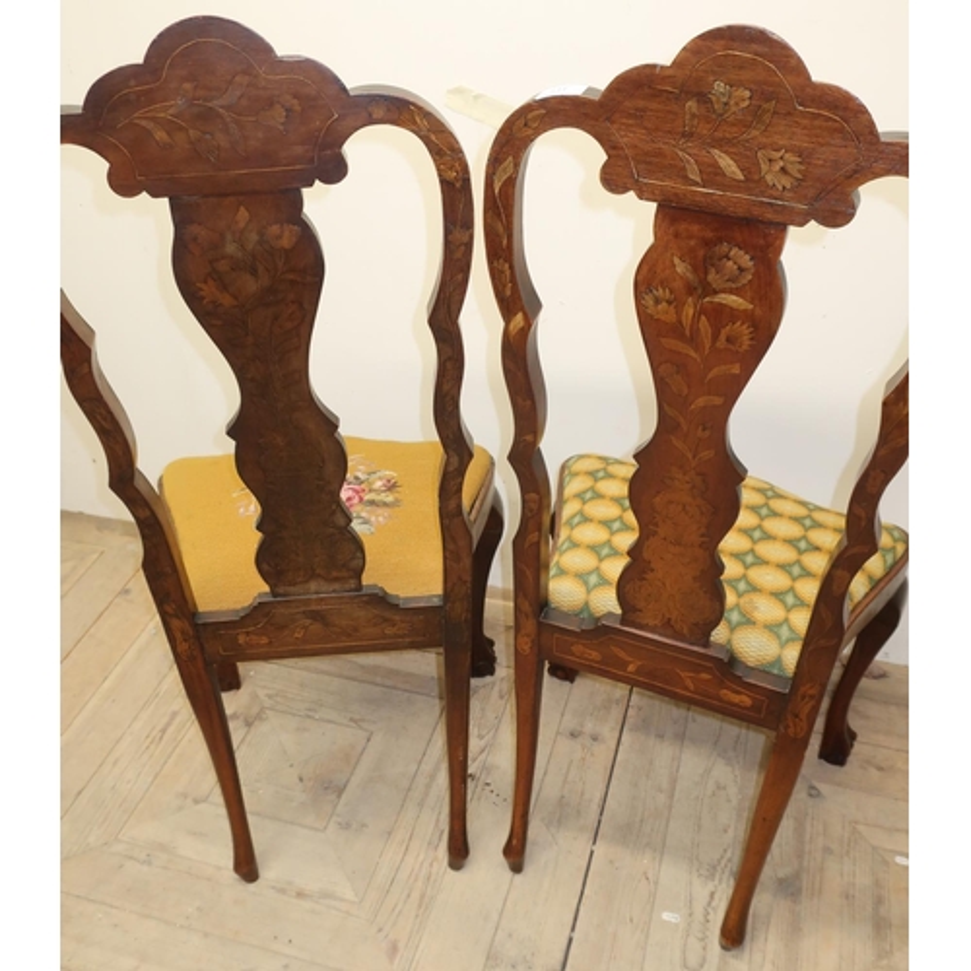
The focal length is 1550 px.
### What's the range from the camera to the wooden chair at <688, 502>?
The estimated depth of the wooden chair at <688, 502> from the camera is 1.7 meters.

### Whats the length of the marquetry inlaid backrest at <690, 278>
A ruler laid along the marquetry inlaid backrest at <690, 278> would read about 0.6 meters.

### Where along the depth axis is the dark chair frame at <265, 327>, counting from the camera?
From the viewpoint of this photo, the dark chair frame at <265, 327> is 1.6 meters away.

